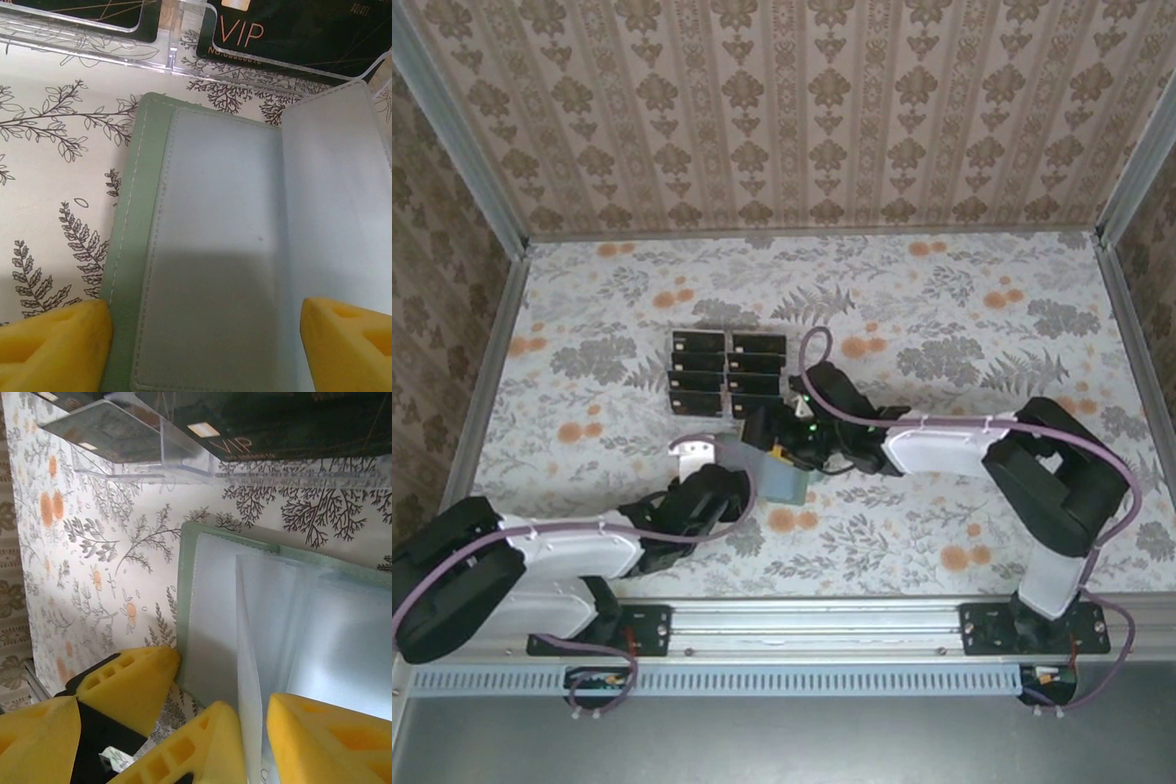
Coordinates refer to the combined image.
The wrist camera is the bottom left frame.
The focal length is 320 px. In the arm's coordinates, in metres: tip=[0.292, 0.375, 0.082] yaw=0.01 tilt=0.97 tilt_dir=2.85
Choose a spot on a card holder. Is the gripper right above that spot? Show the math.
Card holder: pixel (213, 605)
Spot straight below the gripper: (303, 653)
Error right in the picture: about -0.053 m
Error up in the picture: about 0.011 m
Picture right, in the arm's axes = (cos(yaw), sin(yaw)) = (cos(0.01), sin(0.01)) = (1.000, 0.010)
Picture up, in the arm's axes = (-sin(yaw), cos(yaw)) = (-0.010, 1.000)
Move = error right * picture right + error up * picture up = -0.053 * (1.000, 0.010) + 0.011 * (-0.010, 1.000) = (-0.053, 0.010) m
Target = tip + move = (0.292, 0.375) + (-0.053, 0.010) = (0.239, 0.385) m
Distance to move = sqrt((-0.053)^2 + 0.010^2) = 0.054 m
Lined up (within 0.02 m)? 0.054 >= 0.02, so no
